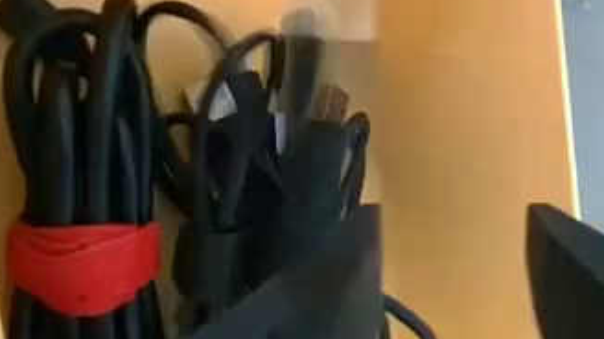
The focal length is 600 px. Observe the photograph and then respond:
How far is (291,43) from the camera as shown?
17.5cm

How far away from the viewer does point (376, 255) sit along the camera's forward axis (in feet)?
0.29

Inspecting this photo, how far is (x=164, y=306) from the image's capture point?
172 mm

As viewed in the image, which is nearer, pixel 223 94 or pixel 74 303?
pixel 74 303

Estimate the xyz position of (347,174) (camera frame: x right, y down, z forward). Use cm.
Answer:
(1.3, 0.1, 17.1)

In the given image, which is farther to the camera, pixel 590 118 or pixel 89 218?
pixel 590 118

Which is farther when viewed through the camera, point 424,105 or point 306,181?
point 424,105

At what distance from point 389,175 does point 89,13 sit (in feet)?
0.35

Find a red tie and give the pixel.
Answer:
(81, 260)

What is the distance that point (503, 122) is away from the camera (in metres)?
0.17

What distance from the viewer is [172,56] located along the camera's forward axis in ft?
0.57

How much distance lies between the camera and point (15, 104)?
140mm

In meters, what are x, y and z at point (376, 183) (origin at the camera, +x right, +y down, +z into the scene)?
(0.027, 0.005, 0.210)

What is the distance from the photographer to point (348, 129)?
0.17 meters

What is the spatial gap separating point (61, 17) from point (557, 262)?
11.8cm

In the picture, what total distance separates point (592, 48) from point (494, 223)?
149 mm

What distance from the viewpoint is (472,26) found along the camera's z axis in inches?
6.72

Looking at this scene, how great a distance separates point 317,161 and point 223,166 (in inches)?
0.96
